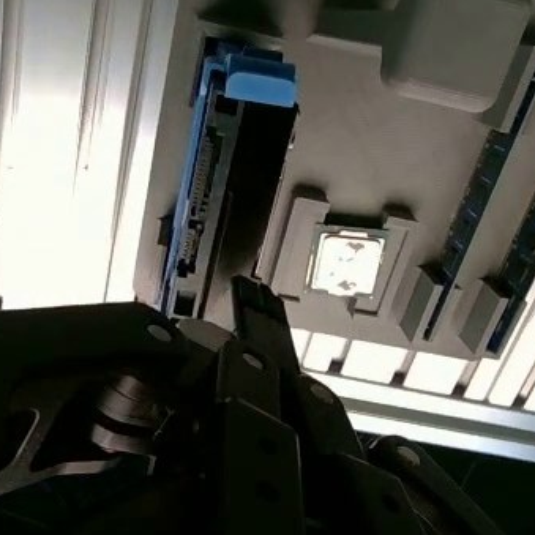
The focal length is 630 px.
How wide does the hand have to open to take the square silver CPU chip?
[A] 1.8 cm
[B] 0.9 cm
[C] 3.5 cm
[C]
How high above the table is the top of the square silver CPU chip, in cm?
1.9 cm
